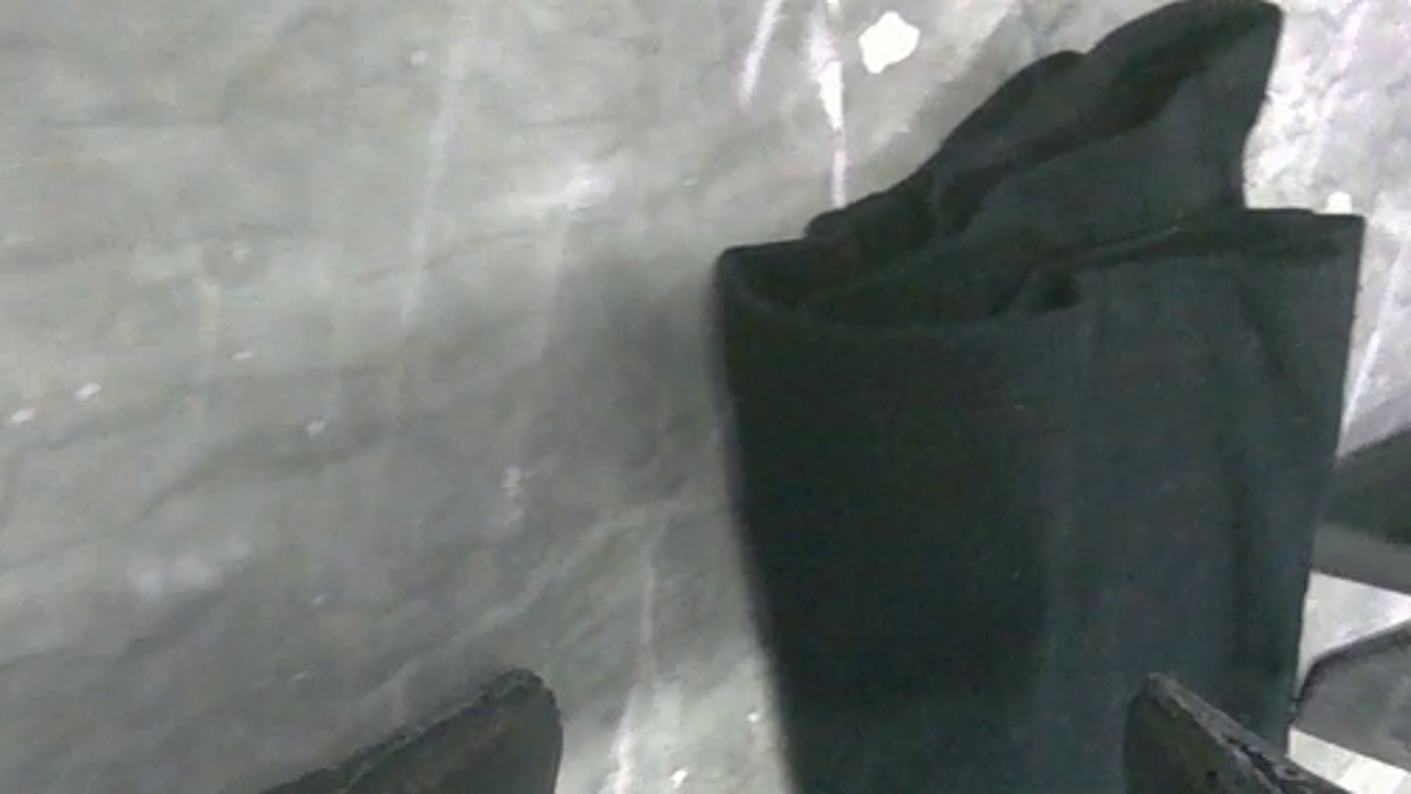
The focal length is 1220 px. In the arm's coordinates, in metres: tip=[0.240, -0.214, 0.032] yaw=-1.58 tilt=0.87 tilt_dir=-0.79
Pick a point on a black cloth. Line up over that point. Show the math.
Black cloth: at (1040, 342)
Going straight down, the gripper lands at: (718, 631)
Offset right in the image: about 0.031 m
Offset up in the image: about 0.040 m
Image right, in the arm's axes = (cos(yaw), sin(yaw)) = (cos(-1.58), sin(-1.58)) = (-0.009, -1.000)
Image up, in the arm's axes = (-sin(yaw), cos(yaw)) = (1.000, -0.009)
Move = offset right * image right + offset up * image up = 0.031 * (-0.009, -1.000) + 0.040 * (1.000, -0.009) = (0.040, -0.031) m
New position = tip + move = (0.240, -0.214) + (0.040, -0.031) = (0.280, -0.245) m
Length of the move = sqrt(0.040^2 + (-0.031)^2) = 0.051 m
Lined up to begin with (within 0.02 m)? 0.051 >= 0.02, so no
